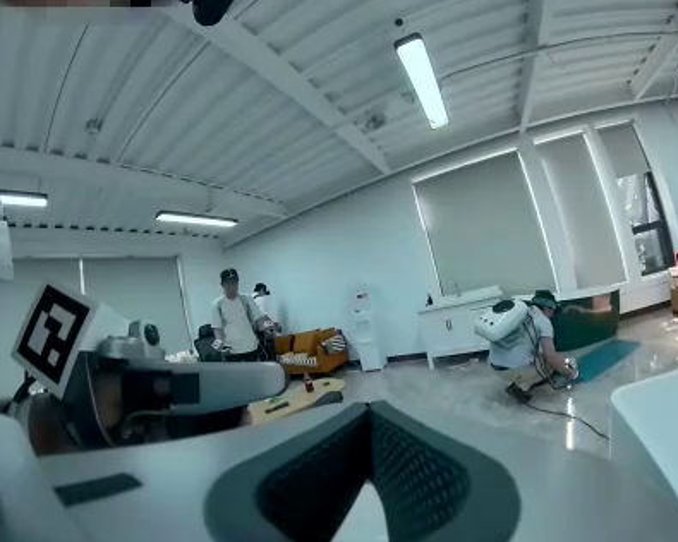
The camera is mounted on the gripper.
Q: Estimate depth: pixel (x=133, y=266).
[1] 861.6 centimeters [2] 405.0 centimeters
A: 2
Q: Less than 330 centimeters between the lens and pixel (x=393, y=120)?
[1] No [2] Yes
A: 2
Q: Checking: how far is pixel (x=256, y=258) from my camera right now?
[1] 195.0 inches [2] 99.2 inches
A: 1
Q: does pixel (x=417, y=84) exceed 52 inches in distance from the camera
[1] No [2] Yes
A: 2
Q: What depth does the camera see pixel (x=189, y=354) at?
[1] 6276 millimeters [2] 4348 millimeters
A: 2
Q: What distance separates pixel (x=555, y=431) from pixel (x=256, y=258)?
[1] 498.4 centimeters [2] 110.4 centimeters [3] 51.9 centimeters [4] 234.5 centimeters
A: 1
